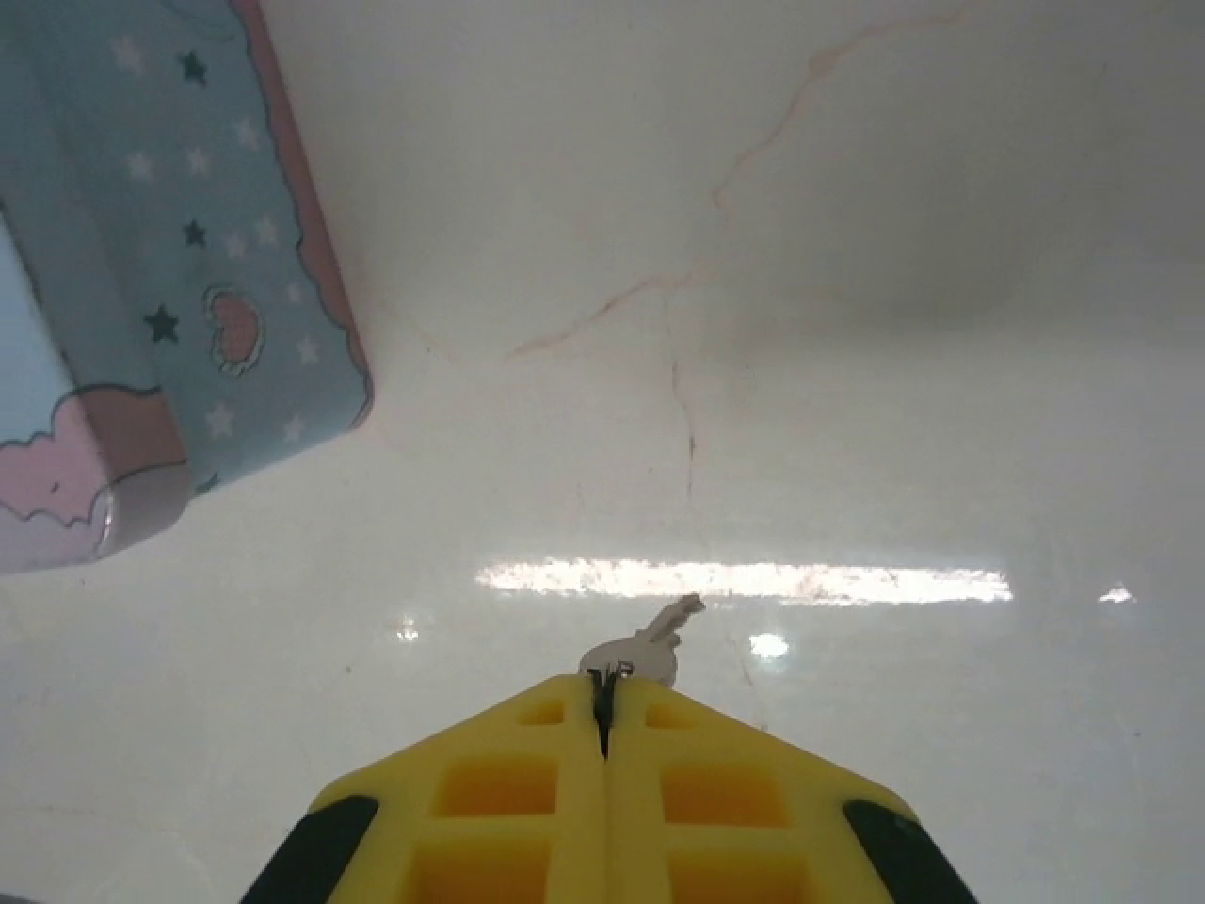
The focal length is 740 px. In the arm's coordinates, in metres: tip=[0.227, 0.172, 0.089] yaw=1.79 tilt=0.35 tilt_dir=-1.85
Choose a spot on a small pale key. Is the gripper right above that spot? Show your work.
Small pale key: at (648, 646)
Where the gripper would land: (710, 512)
Error right in the picture: about -0.013 m
Error up in the picture: about -0.035 m
Picture right, in the arm's axes = (cos(yaw), sin(yaw)) = (cos(1.79), sin(1.79)) = (-0.217, 0.976)
Picture up, in the arm's axes = (-sin(yaw), cos(yaw)) = (-0.976, -0.217)
Move = error right * picture right + error up * picture up = -0.013 * (-0.217, 0.976) + (-0.035) * (-0.976, -0.217) = (0.037, -0.005) m
Goal = tip + move = (0.227, 0.172) + (0.037, -0.005) = (0.264, 0.167) m
Distance to move = sqrt(0.037^2 + (-0.005)^2) = 0.037 m
Lined up (within 0.02 m)? 0.037 >= 0.02, so no
